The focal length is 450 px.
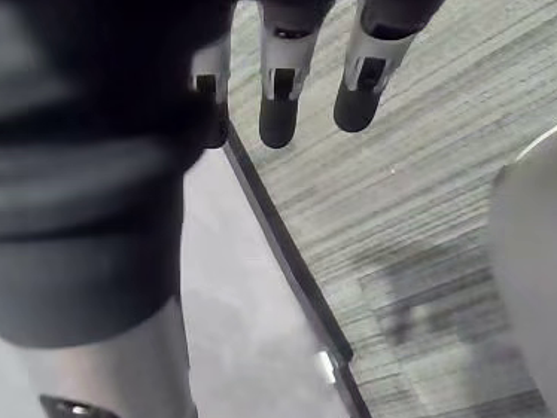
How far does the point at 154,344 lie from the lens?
6.4 centimetres

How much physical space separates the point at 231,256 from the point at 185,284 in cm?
14.8

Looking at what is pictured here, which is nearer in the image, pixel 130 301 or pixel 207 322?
pixel 130 301

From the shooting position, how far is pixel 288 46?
148 millimetres

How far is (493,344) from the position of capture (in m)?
0.59

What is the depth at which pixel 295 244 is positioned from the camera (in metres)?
0.68

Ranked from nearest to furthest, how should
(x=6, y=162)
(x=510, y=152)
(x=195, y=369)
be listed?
(x=6, y=162), (x=195, y=369), (x=510, y=152)

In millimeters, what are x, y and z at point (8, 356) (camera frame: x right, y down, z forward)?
(-166, 90, 251)

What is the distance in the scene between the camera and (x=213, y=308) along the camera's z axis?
49.7cm

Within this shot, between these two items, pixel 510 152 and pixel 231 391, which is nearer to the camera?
pixel 231 391

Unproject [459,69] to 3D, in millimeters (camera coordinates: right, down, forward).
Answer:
(219, -171, 621)

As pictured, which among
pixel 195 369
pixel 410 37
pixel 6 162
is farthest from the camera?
pixel 195 369

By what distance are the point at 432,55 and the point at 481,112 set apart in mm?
96

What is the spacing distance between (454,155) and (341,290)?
8.91 inches

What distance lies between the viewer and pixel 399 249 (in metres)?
0.64

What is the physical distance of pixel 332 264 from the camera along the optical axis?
66.3 cm

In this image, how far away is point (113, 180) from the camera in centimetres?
5.1

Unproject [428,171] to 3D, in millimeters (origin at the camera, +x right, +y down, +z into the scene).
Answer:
(189, -46, 627)

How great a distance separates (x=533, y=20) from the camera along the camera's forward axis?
596mm

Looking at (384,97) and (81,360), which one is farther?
(384,97)

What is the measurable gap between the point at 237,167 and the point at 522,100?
37.2 cm

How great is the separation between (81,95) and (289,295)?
26.14 inches
